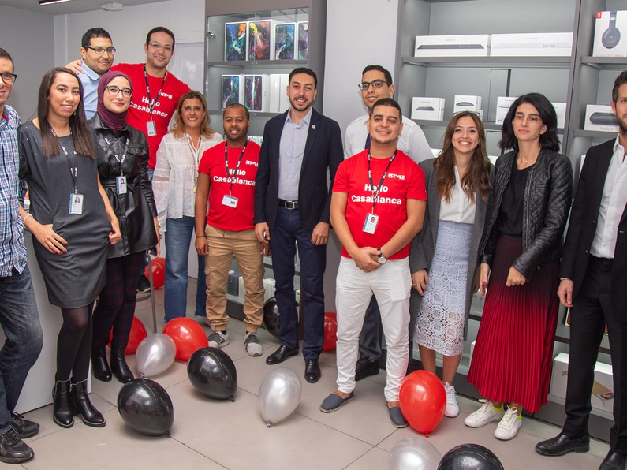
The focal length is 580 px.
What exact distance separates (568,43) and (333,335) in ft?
7.75

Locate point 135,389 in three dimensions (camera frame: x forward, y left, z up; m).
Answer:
(2.87, 0.88, -0.76)

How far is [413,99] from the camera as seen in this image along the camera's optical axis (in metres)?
3.83

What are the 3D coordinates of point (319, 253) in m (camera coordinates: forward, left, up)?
(3.80, -0.04, -0.12)

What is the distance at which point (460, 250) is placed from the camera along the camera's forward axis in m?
3.19

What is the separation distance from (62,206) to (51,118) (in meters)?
0.43

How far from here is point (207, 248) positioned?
4.14 meters

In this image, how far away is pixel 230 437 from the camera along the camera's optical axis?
3.02 m

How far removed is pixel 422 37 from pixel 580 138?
118 cm

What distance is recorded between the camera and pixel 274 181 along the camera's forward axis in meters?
3.79

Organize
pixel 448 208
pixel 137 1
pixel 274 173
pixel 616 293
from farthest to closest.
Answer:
pixel 137 1 → pixel 274 173 → pixel 448 208 → pixel 616 293

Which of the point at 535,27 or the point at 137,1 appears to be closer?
the point at 535,27

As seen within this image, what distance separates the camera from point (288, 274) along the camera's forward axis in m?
3.95

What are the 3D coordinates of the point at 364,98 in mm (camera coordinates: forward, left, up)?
(3642, -321, 858)

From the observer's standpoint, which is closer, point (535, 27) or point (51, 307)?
point (51, 307)

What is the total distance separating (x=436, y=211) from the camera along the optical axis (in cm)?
321

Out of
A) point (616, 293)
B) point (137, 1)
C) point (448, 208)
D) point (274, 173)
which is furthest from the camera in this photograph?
point (137, 1)

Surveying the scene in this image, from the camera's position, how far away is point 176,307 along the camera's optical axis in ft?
14.1

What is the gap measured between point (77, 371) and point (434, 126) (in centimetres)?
279

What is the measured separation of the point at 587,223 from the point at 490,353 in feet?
2.91

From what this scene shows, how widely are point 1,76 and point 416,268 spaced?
225 cm

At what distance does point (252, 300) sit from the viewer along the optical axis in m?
4.20
